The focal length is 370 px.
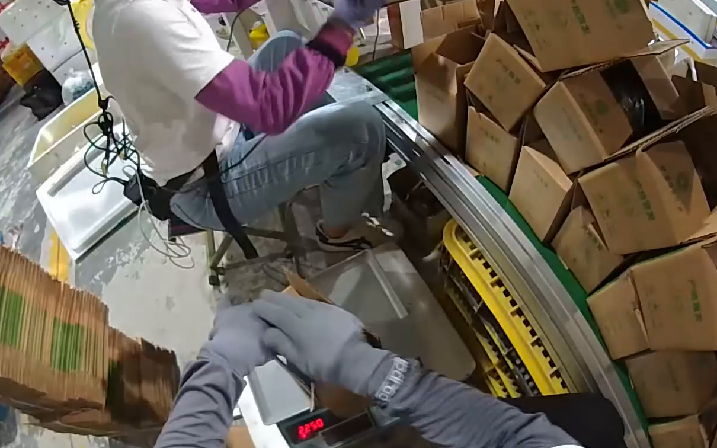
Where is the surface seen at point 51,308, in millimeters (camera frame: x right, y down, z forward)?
(-503, 124, 433)

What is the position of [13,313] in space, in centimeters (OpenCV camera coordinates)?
(-50.2, 11.4, 34.5)

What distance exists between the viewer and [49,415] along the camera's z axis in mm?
467

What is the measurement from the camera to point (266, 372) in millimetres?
624

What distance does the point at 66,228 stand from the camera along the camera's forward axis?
104.6 centimetres

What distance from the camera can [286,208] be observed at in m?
1.062

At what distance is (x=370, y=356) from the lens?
38.4 cm

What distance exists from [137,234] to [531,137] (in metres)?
1.201

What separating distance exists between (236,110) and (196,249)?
2.163 feet

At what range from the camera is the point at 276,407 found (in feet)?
1.928

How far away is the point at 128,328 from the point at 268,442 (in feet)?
2.002

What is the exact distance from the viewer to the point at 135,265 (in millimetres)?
1026

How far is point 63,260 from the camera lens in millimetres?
1081

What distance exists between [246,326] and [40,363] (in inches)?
14.26

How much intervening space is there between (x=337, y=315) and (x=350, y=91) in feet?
1.719

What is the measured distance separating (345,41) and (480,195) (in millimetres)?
328

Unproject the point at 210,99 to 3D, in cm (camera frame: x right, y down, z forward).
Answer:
(-20.5, -18.8, 47.9)

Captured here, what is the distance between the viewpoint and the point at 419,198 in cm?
95.5
